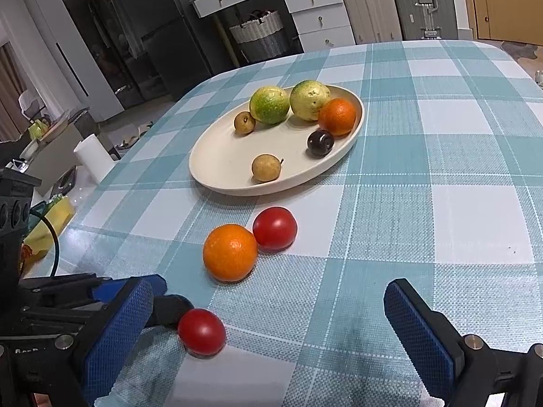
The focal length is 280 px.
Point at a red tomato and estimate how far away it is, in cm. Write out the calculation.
Position in the image: (274, 227)
Edge pixels: (265, 209), (285, 248)
Apparent size = √((285 − 265)² + (248 − 209)²) = 44 px
True size ≈ 3.1 cm
Depth = focal length × true size / apparent size = 280 × 3.1 / 44 = 19.7 cm
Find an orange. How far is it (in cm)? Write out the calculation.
Position in the image: (231, 247)
Edge pixels: (228, 281), (231, 224)
Apparent size = √((231 − 228)² + (281 − 224)²) = 57 px
True size ≈ 4.0 cm
Depth = focal length × true size / apparent size = 280 × 4.0 / 57 = 19.6 cm
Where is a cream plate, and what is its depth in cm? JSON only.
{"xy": [221, 158], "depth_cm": 32.9}
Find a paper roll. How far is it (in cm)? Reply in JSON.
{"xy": [90, 152], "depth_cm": 60.7}
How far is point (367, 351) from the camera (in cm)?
13.7
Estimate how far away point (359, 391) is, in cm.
12.2
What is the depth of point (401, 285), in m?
0.101
